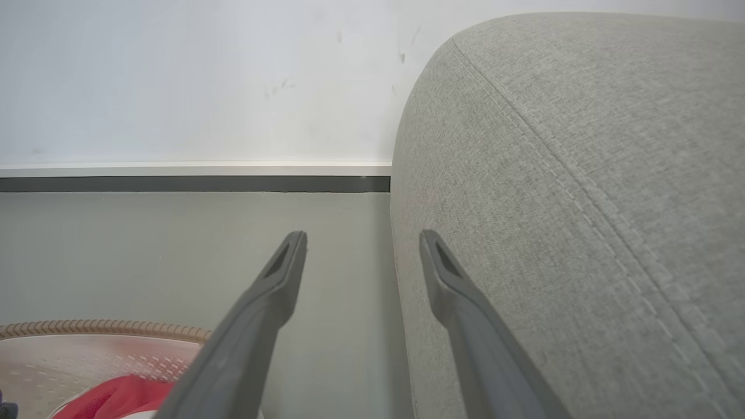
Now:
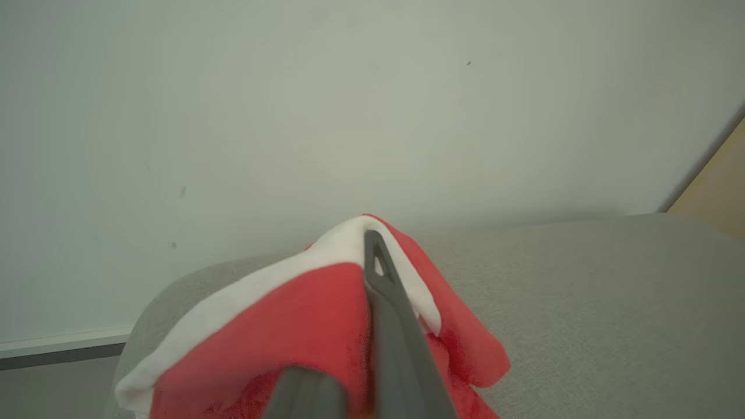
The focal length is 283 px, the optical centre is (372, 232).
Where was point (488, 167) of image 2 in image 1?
out of view
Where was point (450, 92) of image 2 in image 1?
out of view
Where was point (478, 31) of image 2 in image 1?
out of view
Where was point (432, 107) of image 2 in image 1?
out of view
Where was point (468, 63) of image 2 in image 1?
out of view
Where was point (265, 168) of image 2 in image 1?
out of view
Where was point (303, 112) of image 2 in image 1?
out of view
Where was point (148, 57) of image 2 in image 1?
out of view
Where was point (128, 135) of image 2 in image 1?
out of view
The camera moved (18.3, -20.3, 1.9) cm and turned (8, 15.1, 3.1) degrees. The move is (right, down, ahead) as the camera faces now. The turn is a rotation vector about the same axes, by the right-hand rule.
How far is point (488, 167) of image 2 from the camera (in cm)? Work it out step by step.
Match in image 1: out of view, so can't triangulate
Estimated depth ~ 44.4 cm
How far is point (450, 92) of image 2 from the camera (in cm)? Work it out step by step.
Match in image 1: out of view, so can't triangulate
Estimated depth ~ 35.8 cm
